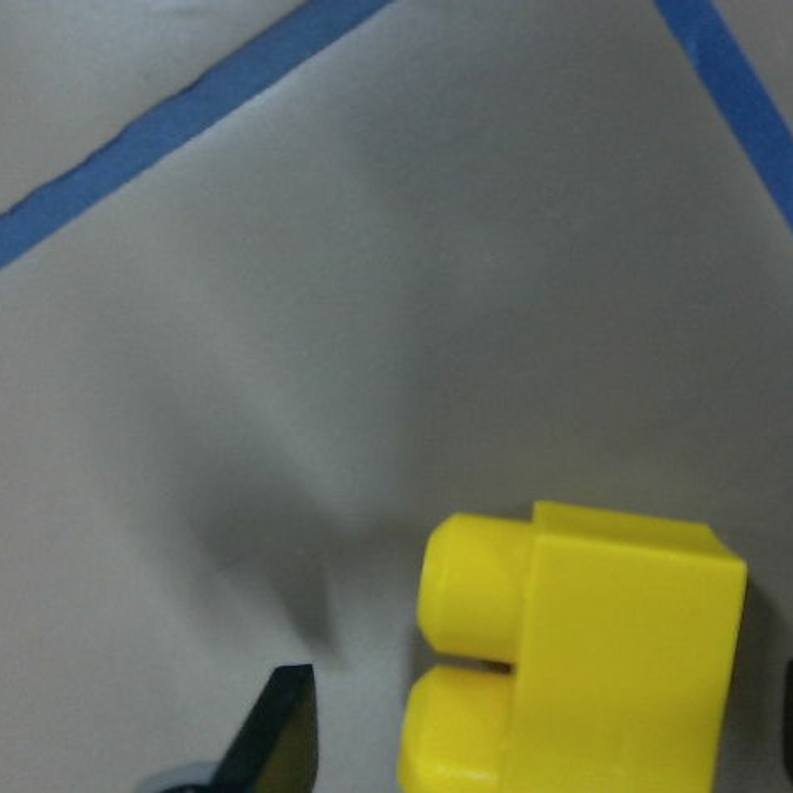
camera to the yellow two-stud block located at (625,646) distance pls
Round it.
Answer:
13 cm.
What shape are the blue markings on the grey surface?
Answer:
Long, straight strips
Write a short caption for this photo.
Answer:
Toy brick near a robot's gripper
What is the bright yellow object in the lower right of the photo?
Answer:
It is a plastic toy building block.
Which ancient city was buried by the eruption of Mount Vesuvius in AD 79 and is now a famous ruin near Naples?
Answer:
Pompeii
